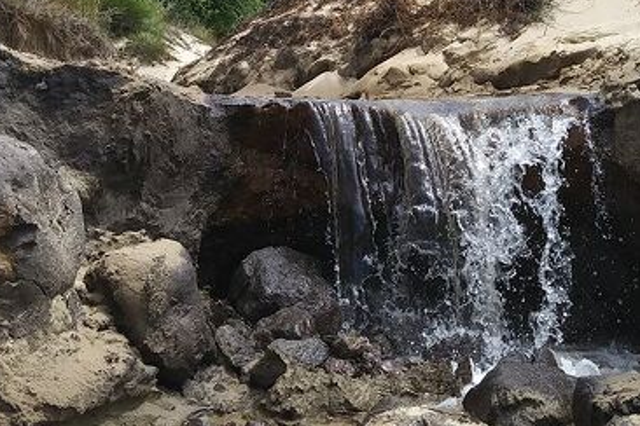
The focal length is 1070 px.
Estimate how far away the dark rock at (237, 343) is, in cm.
546.5
